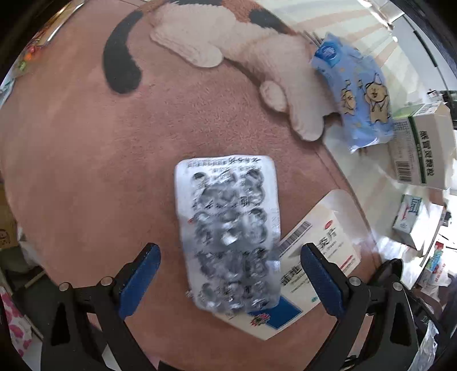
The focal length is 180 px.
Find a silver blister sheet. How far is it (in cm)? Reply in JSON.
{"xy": [228, 228], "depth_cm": 12.1}
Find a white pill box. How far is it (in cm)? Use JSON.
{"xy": [334, 249], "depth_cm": 13.6}
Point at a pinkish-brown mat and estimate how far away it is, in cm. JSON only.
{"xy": [85, 160], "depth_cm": 10.2}
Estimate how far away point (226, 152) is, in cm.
11.9
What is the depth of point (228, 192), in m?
0.120
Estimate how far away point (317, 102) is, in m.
0.125
